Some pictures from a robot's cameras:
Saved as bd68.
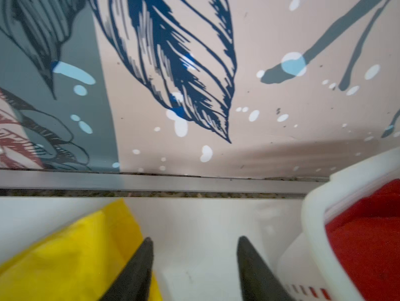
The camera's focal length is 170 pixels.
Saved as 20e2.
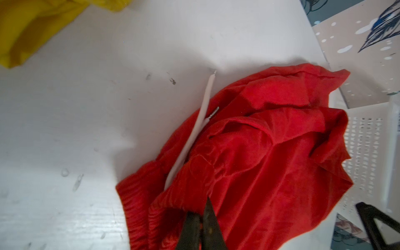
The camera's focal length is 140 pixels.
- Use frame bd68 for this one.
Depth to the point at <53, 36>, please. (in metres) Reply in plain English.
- The distance between the lens and the point at <53, 36> is 0.118 m.
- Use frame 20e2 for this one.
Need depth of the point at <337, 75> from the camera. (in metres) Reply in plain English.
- In camera coordinates, the point at <337, 75> has a depth of 0.307 m.
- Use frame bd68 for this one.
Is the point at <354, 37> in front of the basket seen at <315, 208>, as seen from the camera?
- No
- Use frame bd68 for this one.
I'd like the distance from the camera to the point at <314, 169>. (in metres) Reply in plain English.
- The point at <314, 169> has a depth from the camera of 0.300 m.
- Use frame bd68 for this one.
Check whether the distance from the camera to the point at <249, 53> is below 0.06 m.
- No
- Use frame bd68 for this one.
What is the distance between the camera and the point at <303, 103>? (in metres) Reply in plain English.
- The distance from the camera to the point at <303, 103> is 0.193 m.
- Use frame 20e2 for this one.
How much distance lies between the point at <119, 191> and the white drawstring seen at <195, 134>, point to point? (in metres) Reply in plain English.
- The segment joining the point at <119, 191> and the white drawstring seen at <195, 134> has a length of 0.079 m.
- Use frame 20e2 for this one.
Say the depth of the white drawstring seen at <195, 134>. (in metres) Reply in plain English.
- Relative to the camera, the white drawstring seen at <195, 134> sits at a depth of 0.132 m.
